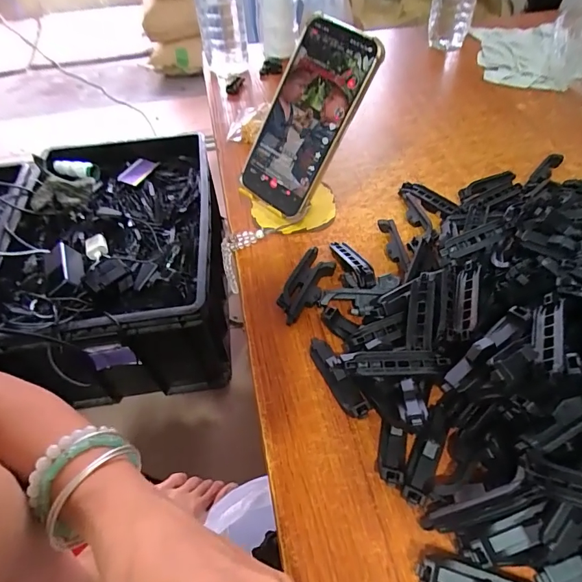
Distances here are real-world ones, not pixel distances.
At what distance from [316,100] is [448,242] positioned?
175mm

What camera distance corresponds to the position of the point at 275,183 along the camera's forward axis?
15.80 inches

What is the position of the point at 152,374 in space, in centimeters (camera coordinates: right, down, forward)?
(-30.3, 18.4, 91.9)

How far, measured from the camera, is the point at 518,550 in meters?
0.230

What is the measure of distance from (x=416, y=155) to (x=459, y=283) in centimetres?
24.3

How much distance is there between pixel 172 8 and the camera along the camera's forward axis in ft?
5.879

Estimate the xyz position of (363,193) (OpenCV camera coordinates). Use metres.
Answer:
(0.084, -0.113, 0.467)

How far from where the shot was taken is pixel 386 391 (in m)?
0.293

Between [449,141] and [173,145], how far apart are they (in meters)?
0.760

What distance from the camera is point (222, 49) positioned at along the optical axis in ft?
2.097

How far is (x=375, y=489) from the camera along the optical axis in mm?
272

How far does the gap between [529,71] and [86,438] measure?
762mm

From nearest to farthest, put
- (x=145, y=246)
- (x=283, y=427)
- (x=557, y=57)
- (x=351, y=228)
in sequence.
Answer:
(x=283, y=427) < (x=351, y=228) < (x=557, y=57) < (x=145, y=246)

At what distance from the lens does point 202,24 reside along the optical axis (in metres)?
0.627

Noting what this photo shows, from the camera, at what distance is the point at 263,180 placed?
407 mm

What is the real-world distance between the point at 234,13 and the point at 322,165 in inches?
15.10

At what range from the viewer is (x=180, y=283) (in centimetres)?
83.7

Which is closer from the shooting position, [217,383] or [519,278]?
[519,278]

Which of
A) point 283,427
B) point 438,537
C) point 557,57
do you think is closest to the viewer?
point 438,537

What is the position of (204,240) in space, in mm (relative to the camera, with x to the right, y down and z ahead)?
(-171, -101, 824)

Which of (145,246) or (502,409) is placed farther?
(145,246)

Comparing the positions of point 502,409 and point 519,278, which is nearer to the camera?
point 502,409

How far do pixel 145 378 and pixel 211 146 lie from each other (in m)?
0.948
